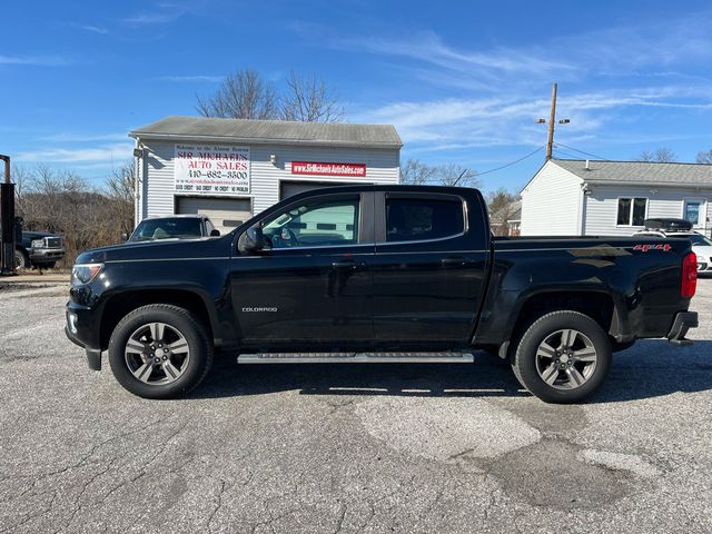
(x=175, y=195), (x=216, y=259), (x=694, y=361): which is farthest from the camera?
(x=175, y=195)

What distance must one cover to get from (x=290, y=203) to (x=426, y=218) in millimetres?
1243

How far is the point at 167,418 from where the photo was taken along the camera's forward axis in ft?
13.8

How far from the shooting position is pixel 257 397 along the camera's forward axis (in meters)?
4.73

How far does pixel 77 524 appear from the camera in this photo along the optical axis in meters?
2.74

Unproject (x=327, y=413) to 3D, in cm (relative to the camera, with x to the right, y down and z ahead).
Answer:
(-24, 123, 434)

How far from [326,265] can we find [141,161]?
52.8 ft

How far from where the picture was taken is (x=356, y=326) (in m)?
4.57

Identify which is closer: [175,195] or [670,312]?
[670,312]

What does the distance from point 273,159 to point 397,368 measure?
13865 mm

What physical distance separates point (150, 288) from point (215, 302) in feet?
1.85

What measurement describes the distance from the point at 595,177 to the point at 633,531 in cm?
2358

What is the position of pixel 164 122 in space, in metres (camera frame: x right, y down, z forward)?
(-7.59, -5.70, 20.42)

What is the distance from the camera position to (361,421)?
418cm

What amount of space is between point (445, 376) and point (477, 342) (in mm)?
946

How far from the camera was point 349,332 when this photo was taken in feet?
15.0

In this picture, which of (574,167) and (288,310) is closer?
(288,310)

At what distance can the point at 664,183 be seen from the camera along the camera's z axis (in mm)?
23000

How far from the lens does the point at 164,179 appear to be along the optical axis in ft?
60.5

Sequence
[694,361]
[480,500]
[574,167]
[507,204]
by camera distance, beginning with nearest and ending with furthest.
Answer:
[480,500]
[694,361]
[574,167]
[507,204]

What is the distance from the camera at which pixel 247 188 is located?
60.4 ft

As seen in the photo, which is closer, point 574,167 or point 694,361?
point 694,361

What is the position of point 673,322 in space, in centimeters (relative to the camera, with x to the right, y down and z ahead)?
(286, 50, 465)
